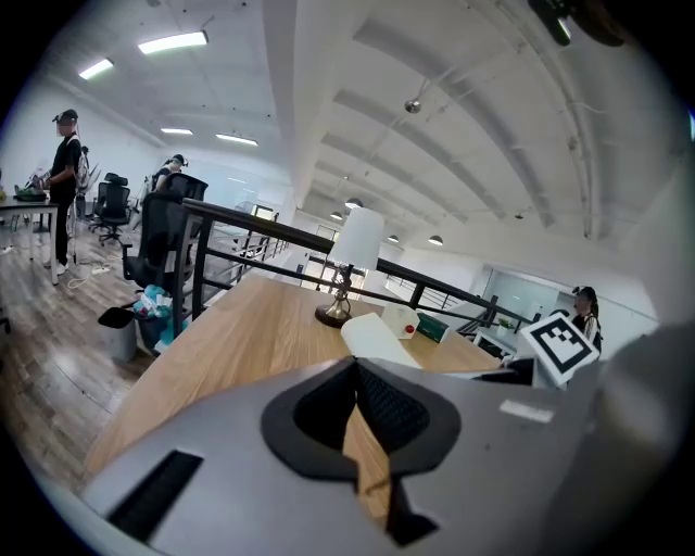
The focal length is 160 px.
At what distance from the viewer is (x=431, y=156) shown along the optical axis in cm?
309.4

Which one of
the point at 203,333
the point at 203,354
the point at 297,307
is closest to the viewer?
the point at 203,354

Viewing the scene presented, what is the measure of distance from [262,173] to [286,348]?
18.238ft

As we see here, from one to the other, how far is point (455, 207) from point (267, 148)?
6016 millimetres

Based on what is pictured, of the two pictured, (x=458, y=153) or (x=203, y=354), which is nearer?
(x=203, y=354)

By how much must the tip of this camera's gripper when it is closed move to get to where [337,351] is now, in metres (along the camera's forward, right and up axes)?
(0.289, -0.040, -0.138)

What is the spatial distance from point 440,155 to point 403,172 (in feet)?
4.089

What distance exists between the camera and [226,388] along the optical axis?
18.8 cm

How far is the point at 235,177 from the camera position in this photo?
3.939m

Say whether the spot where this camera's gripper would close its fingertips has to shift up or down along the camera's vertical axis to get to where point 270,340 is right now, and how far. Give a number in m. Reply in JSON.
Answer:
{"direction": "down", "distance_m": 0.094}

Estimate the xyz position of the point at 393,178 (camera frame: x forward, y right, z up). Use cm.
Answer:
(443.3, 133.2, 297.9)

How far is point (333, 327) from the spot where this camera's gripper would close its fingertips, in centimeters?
42.7

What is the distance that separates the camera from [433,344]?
2.041ft

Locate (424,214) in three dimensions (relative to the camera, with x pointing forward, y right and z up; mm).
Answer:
(5620, 2791, 2351)

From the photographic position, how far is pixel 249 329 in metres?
0.348

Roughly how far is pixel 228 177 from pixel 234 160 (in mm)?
550

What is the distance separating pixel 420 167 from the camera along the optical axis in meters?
3.637

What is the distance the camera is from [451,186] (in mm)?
3844

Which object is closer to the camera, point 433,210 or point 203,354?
point 203,354

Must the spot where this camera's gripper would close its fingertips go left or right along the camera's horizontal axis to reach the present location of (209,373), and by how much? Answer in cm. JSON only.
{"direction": "left", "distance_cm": 23.6}

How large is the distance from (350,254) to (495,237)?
254.65 inches

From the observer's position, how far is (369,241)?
491mm

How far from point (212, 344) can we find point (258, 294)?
12.01 inches

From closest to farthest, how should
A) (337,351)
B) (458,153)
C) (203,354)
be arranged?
(203,354) < (337,351) < (458,153)

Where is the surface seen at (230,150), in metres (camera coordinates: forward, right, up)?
(3.307, -3.326, 3.561)

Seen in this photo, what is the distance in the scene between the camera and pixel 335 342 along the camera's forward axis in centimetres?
43.5
